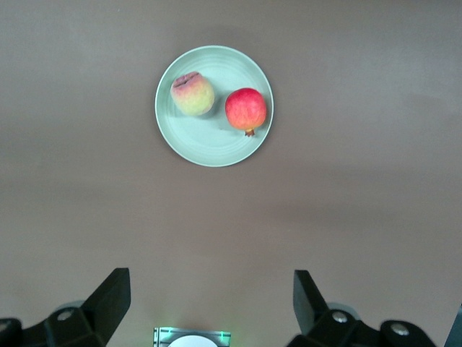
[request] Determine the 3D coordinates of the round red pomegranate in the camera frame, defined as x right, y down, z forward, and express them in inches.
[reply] (0.8, -4.7, 19.0)
